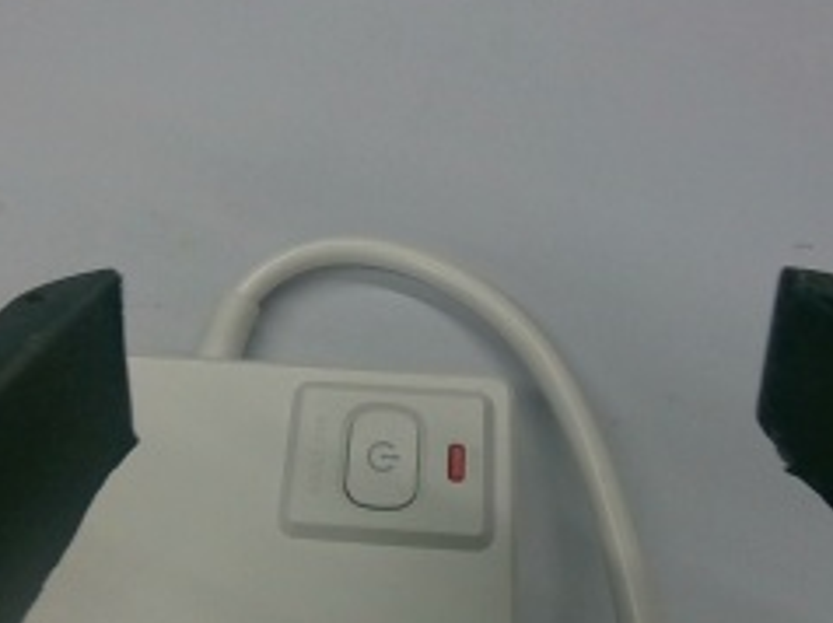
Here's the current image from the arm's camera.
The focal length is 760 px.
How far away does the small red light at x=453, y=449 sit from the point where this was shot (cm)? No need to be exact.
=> 14 centimeters
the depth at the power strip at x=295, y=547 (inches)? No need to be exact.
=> 5 inches
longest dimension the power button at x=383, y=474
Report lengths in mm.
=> 18 millimeters
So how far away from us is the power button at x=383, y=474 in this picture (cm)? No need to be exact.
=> 14 centimeters
